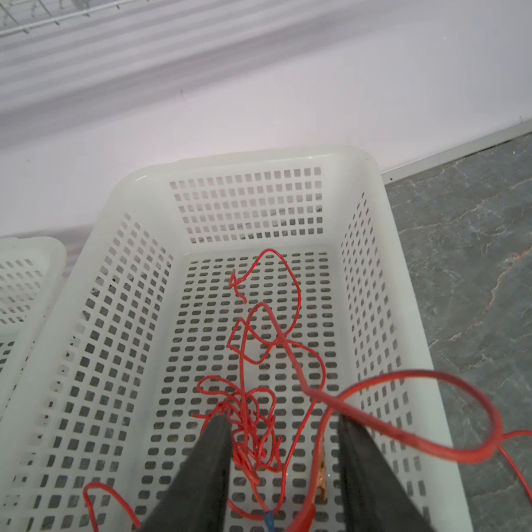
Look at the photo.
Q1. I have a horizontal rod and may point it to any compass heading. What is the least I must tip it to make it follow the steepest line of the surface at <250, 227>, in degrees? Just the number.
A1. 77

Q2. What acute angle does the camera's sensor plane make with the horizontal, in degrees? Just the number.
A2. 37

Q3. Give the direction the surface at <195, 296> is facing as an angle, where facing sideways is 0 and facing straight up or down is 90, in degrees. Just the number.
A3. 86

